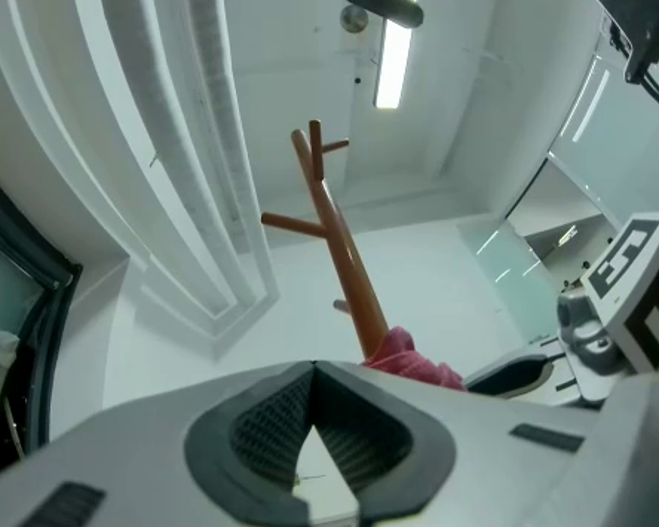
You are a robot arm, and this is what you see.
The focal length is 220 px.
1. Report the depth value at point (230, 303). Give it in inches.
64.9 in
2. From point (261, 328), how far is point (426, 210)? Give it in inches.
82.1 in
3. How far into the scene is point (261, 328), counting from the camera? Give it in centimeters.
158.8 cm
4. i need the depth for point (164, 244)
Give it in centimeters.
94.4 cm
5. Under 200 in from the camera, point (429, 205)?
yes
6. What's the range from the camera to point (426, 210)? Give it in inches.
94.1 in
